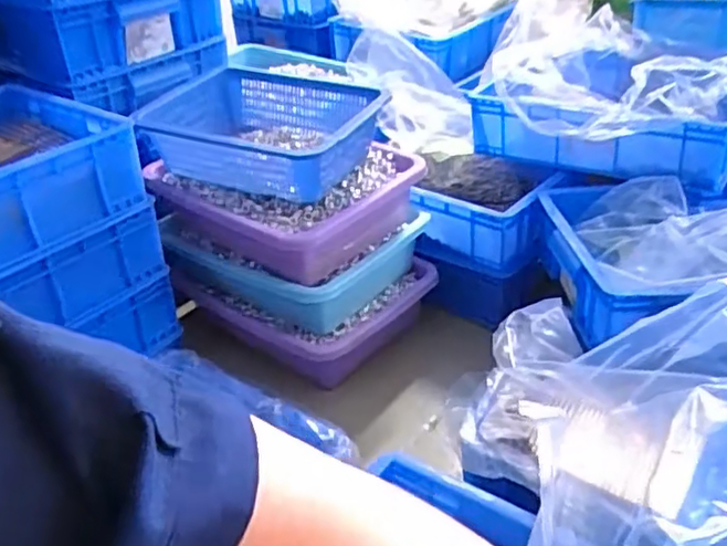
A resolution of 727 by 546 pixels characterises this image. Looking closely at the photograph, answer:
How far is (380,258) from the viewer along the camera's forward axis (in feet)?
3.398

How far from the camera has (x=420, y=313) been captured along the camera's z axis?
1.222m

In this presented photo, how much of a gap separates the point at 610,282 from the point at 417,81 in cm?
62.4

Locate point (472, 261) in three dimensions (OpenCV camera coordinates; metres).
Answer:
(0.176, -0.019, 1.147)

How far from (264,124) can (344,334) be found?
1.226 feet

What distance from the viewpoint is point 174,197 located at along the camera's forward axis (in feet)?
3.421

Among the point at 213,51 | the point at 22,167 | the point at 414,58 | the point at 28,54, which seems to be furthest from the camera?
the point at 414,58

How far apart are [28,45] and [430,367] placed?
0.778 metres

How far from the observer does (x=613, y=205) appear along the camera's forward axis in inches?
40.63

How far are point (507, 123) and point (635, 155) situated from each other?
0.222 meters

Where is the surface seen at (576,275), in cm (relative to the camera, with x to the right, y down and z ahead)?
(28.4, 0.4, 94.7)

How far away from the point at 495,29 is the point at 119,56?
89.8 centimetres

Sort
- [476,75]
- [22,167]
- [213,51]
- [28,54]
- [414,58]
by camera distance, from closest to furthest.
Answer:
[22,167]
[28,54]
[213,51]
[414,58]
[476,75]

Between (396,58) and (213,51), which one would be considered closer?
(213,51)

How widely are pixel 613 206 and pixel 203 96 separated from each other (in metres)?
0.661

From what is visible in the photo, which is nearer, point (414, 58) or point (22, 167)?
point (22, 167)

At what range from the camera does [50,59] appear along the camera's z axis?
38.78 inches

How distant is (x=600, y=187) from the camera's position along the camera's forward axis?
106.9 centimetres

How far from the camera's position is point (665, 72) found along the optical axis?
40.07 inches

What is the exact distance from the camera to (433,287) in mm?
1197

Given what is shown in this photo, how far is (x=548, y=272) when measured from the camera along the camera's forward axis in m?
1.092

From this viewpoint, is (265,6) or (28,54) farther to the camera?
(265,6)

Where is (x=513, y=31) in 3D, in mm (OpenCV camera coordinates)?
(338, -545, 1600)
